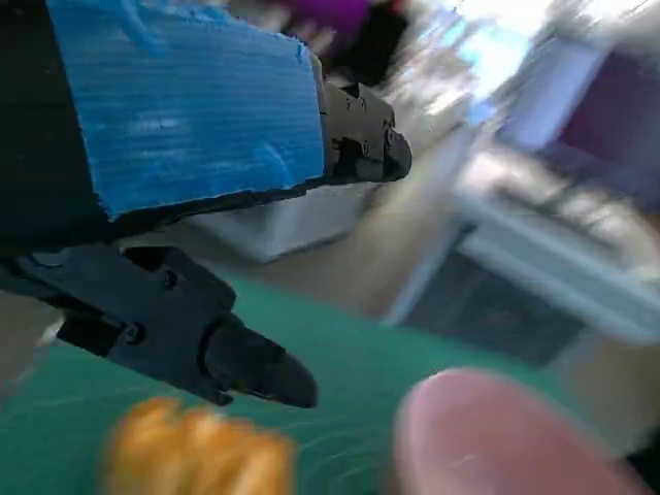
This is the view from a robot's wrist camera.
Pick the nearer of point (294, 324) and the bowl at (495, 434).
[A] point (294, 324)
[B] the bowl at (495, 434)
B

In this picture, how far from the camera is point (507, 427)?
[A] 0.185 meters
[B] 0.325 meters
B

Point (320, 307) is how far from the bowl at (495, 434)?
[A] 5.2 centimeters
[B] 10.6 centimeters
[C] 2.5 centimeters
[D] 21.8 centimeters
D

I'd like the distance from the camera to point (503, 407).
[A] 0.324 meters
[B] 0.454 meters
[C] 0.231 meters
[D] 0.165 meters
A

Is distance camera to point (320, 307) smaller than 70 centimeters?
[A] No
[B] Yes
B

